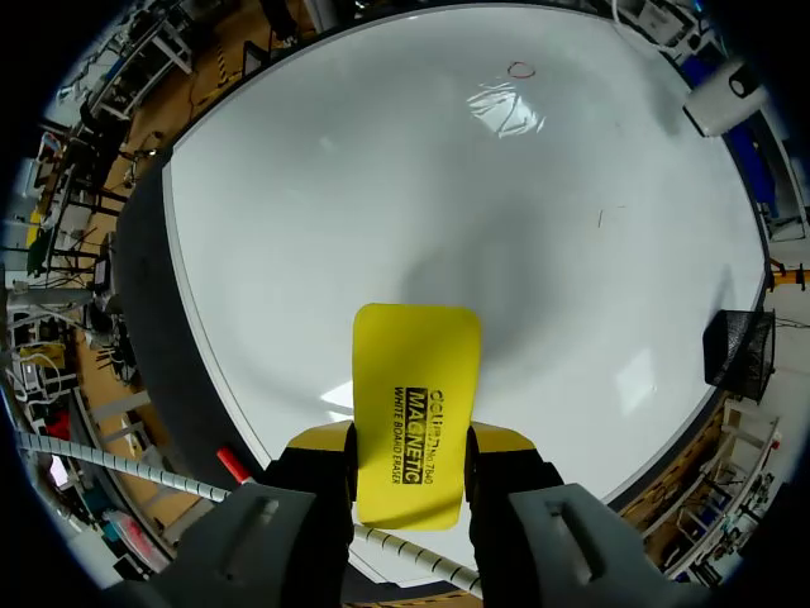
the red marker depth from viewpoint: 18.2cm
